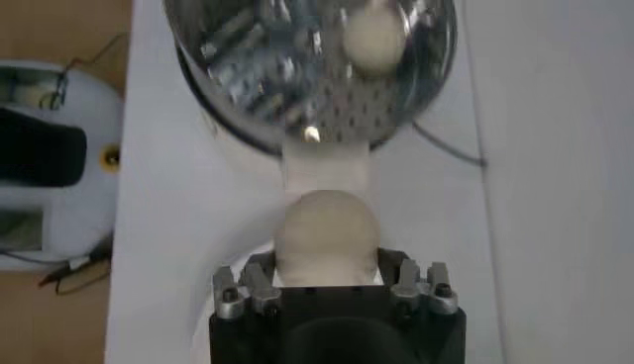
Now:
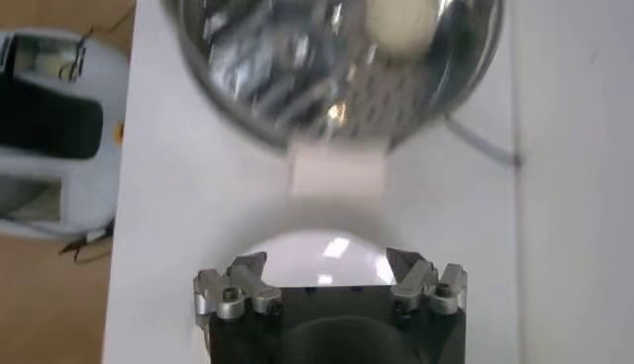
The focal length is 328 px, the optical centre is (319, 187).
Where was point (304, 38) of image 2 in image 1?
[289, 59]
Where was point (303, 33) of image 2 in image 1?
[289, 55]
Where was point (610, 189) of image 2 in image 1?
[560, 179]
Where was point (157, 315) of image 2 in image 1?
[158, 324]
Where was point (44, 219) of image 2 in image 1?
[24, 249]
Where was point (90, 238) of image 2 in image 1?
[73, 267]
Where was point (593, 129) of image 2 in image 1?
[542, 129]
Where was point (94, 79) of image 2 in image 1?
[77, 109]
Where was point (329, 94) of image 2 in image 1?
[314, 106]
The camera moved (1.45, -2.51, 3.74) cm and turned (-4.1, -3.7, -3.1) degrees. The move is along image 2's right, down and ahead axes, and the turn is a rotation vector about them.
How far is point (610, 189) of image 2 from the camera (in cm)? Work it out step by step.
Match in image 1: (560, 179)
Lens distortion: small
Corrected for the turn = (560, 179) rotated by (4.1, 3.7, 3.1) degrees = (596, 169)
Shift in y = 169 − 189 = -20 px
Pixels from centre = 169 − 187 = -18 px
Depth = (focal length × move down − pixels from centre × move ahead) / shift = (328 × (-2.51) − (-18) × 3.74) / (-20) = (-823.28 − (-67.32)) / (-20) = -755.96 / (-20) = 37.8 cm
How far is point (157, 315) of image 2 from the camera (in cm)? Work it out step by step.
Match in image 1: (158, 324)
Lens distortion: small
Corrected for the turn = (158, 324) rotated by (4.1, 3.7, 3.1) degrees = (181, 286)
Shift in y = 286 − 315 = -29 px
Pixels from centre = 286 − 187 = 99 px
Depth = (focal length × move down − pixels from centre × move ahead) / shift = (328 × (-2.51) − 99 × 3.74) / (-29) = (-823.28 − 370.26) / (-29) = -1193.54 / (-29) = 41.2 cm
